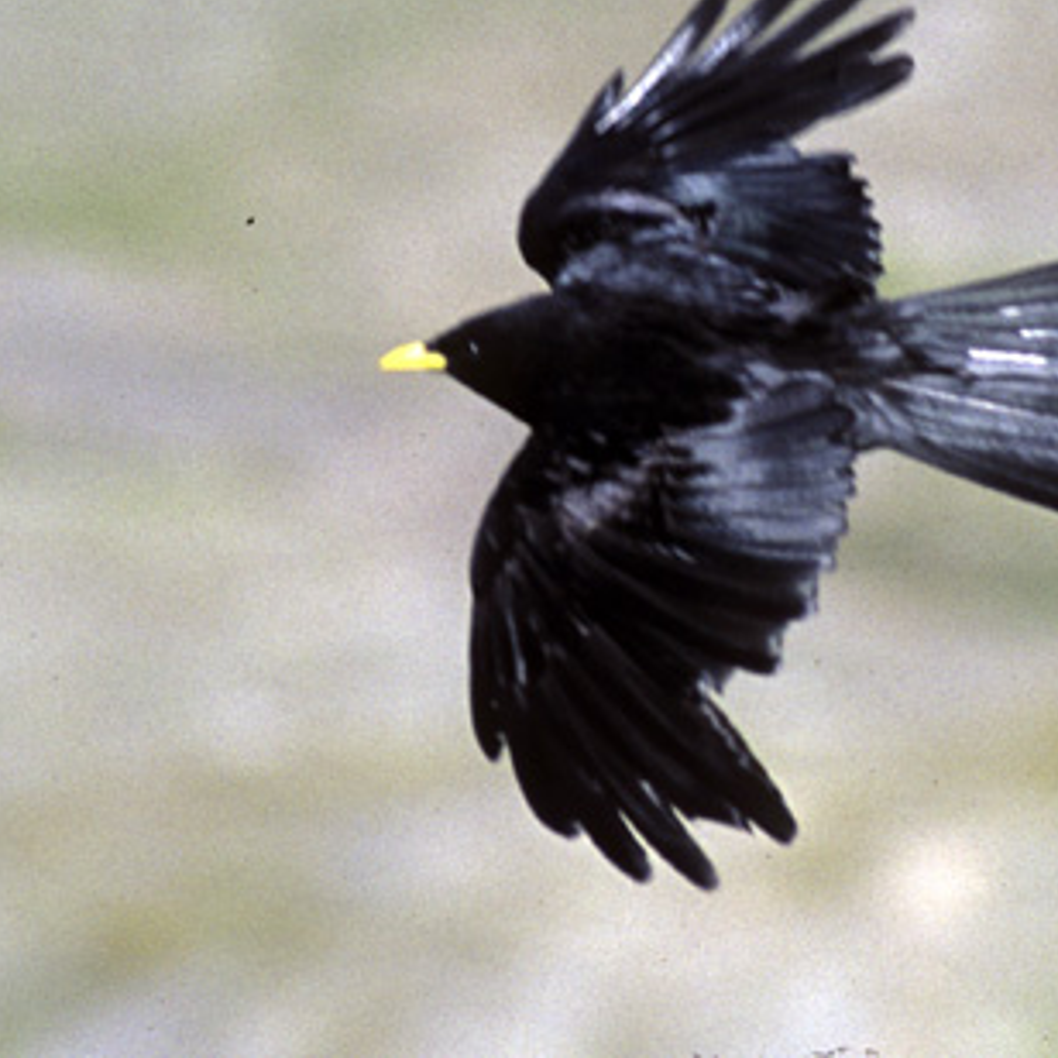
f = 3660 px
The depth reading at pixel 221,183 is 188 cm.
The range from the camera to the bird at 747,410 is 169 cm.
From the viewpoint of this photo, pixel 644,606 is 165 cm away.
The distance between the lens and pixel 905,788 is 180 cm.
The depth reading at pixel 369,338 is 186 cm.
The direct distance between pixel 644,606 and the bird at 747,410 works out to 11 cm.
